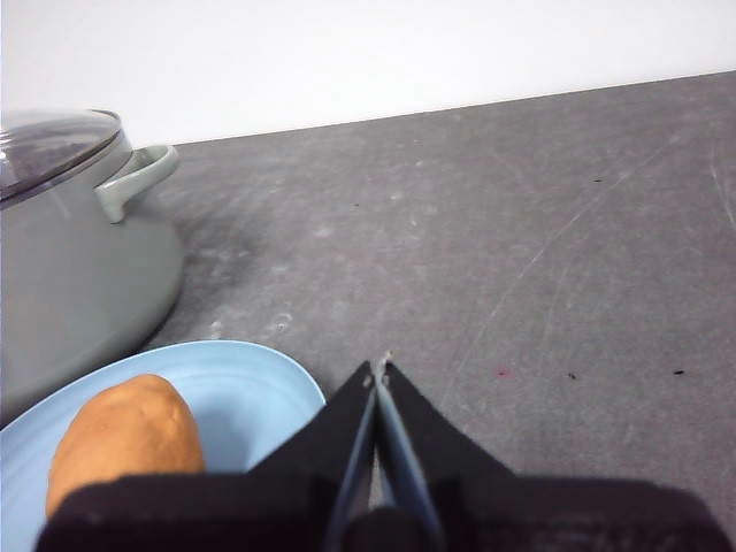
Operator: i need the depth for the surface at 82,497
Use m.
Robot: Approximately 0.054 m
Operator: i need the depth for the surface at 124,393
Use m.
Robot: Approximately 0.246 m
Operator: i need the depth for the surface at 122,258
Use m.
Robot: Approximately 0.334 m
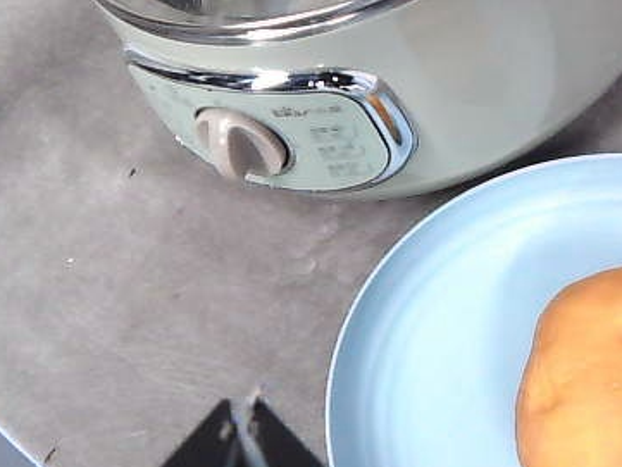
Operator: i need the depth for the surface at 448,433
Use m.
Robot: Approximately 0.314 m
Operator: i need the depth for the surface at 276,452
Use m.
Robot: Approximately 0.107 m
Operator: i need the depth for the surface at 185,199
Use m.
Robot: Approximately 0.414 m
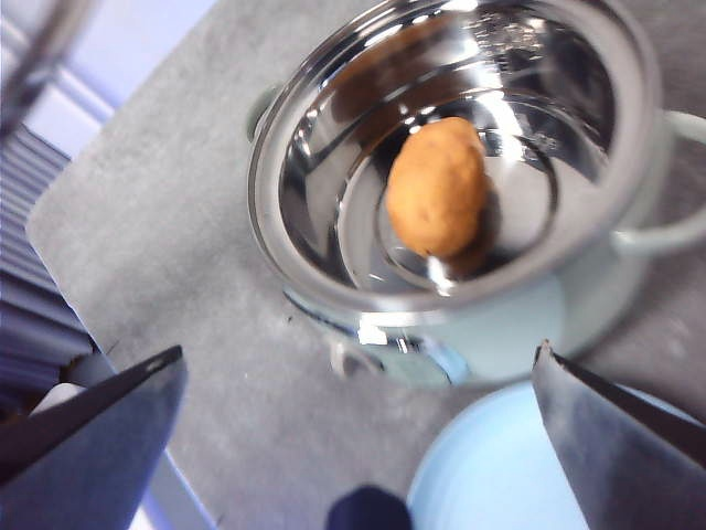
Operator: i need the depth for the surface at 658,107
Use m.
Robot: Approximately 0.229 m
Operator: i need the depth for the surface at 331,442
Use m.
Robot: Approximately 0.370 m
Operator: i need the depth for the surface at 122,162
Use m.
Robot: Approximately 0.649 m
